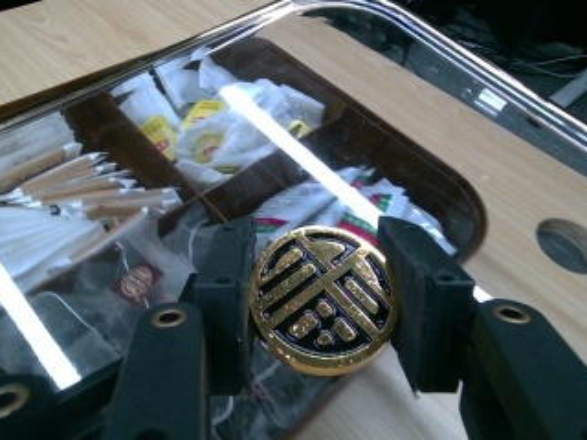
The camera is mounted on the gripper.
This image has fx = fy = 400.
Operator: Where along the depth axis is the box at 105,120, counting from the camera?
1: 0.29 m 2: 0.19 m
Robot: 1
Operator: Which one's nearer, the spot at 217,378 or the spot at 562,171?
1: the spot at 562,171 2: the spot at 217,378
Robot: 2
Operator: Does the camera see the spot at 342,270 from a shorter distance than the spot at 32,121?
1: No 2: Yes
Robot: 2
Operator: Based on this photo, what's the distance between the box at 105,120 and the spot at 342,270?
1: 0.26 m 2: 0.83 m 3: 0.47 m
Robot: 1
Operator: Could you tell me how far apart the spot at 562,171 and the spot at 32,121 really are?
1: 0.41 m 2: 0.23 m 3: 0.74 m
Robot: 1
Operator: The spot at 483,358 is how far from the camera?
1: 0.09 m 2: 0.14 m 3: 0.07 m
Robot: 3
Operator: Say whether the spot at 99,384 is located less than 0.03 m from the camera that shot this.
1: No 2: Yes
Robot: 1
